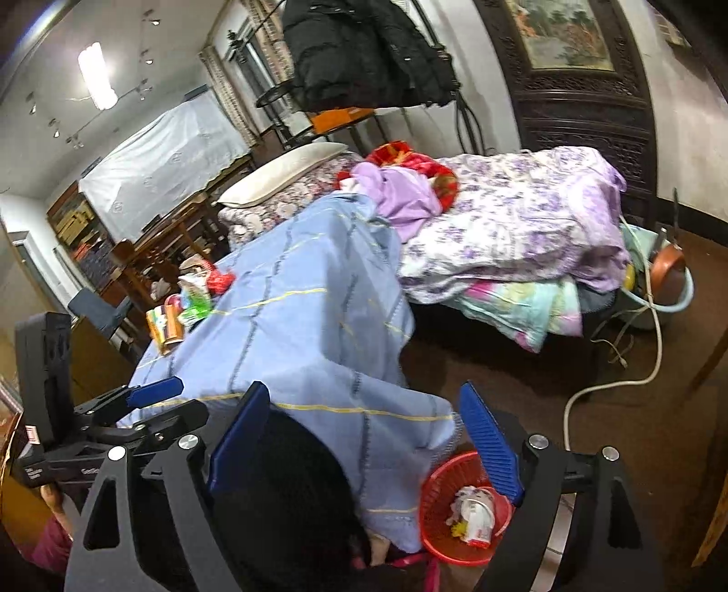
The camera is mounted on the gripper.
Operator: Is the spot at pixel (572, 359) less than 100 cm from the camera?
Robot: Yes.
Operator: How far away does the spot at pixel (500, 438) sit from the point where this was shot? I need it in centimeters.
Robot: ~8 cm.
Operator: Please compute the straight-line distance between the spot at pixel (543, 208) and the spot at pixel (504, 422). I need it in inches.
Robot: ~18 in.
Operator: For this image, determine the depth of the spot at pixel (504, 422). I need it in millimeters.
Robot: ~82 mm.
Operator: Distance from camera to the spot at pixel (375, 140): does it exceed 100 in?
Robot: No.
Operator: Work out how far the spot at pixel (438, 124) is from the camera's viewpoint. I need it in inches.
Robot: ~48 in.
